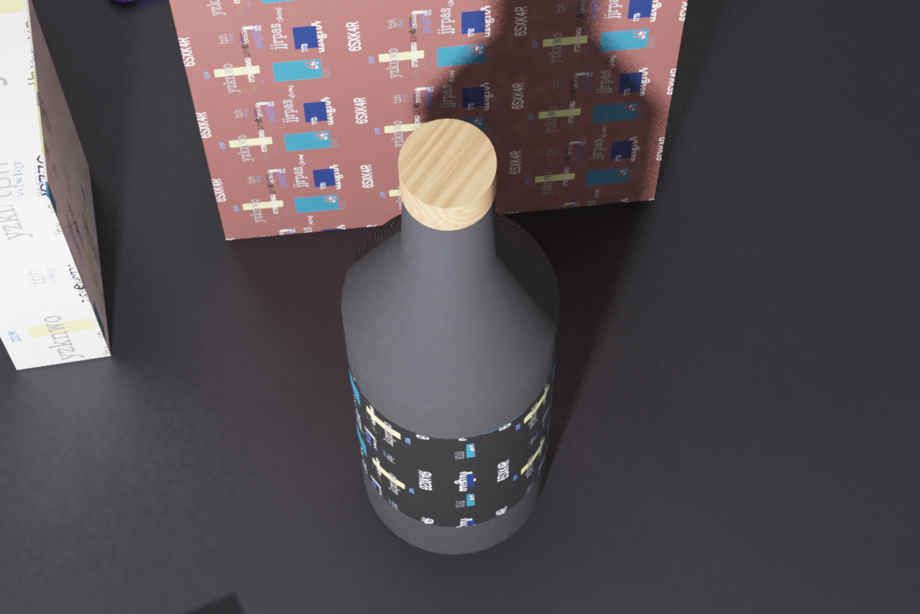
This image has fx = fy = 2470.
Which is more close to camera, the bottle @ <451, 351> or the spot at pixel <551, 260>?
Pretty sure it's the bottle @ <451, 351>.
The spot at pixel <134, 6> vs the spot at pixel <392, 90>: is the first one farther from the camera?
Yes.
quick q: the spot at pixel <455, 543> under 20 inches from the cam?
No.
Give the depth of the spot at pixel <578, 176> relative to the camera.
Looks like 41.1 inches.
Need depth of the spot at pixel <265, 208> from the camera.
Estimated at 41.0 inches.
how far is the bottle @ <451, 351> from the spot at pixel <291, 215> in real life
~9.5 inches
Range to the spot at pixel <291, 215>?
Estimated at 41.4 inches.
